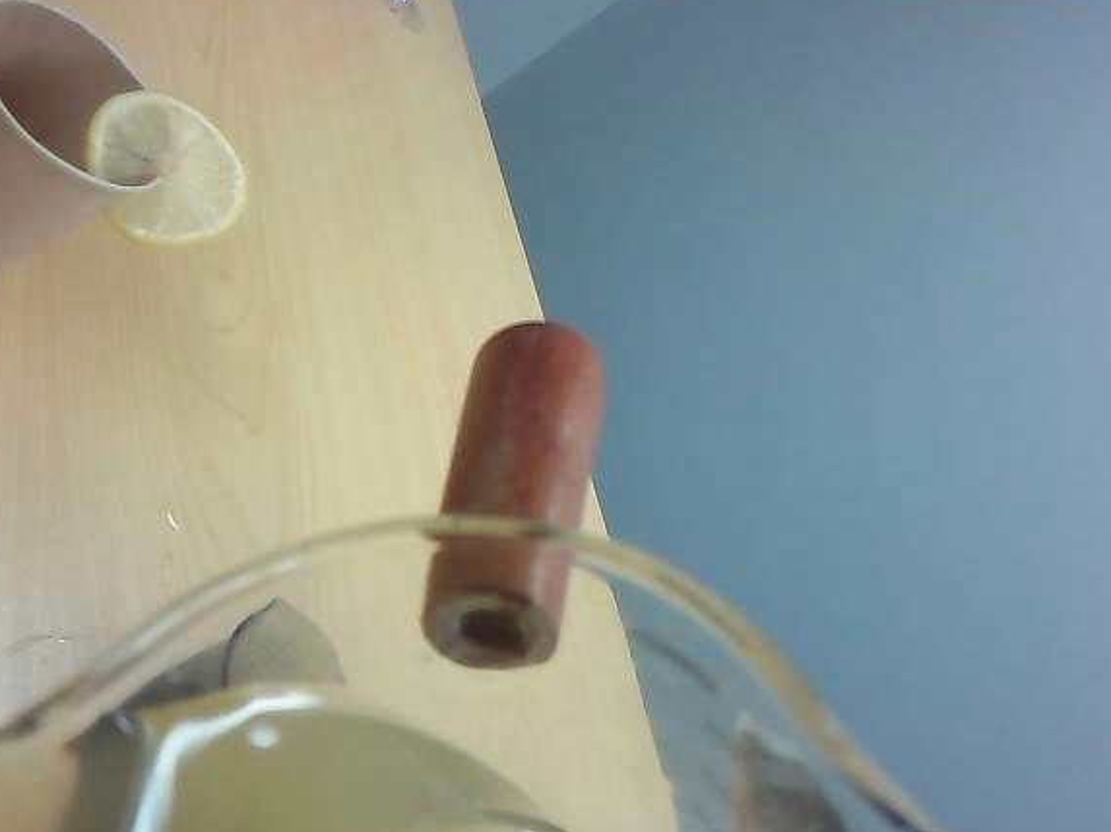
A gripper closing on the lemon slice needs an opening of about 6 centimeters.
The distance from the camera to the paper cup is 28 centimeters.
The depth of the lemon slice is 33 centimeters.
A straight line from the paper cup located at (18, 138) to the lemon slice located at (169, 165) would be 6 centimeters long.
